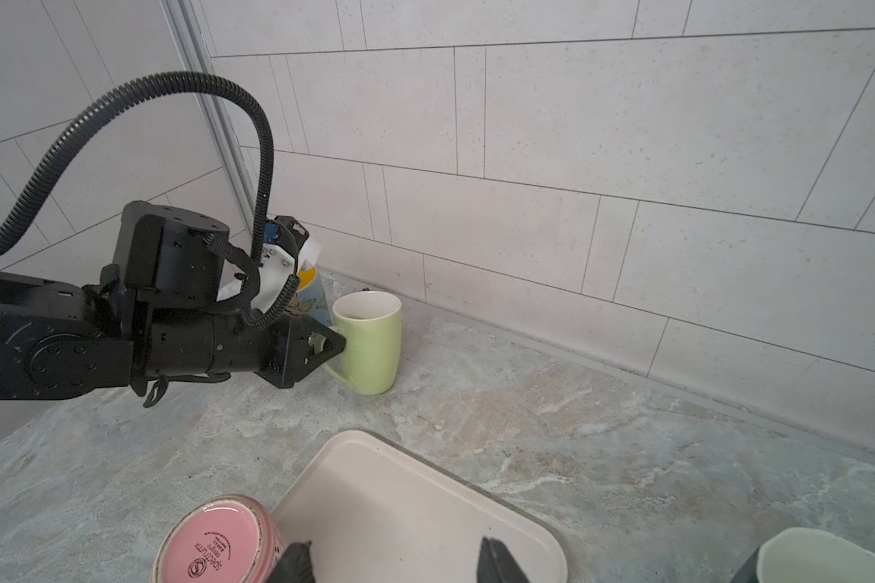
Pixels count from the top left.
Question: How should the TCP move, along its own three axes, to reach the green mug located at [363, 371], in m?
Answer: left 0.031 m, then down 0.176 m, then forward 0.363 m

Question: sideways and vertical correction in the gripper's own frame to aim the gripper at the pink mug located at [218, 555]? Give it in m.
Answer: left 0.122 m, then down 0.175 m

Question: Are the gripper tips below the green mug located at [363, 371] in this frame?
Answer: yes

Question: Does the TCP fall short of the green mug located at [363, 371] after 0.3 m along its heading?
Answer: yes

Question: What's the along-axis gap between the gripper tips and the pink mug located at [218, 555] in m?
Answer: 0.132 m

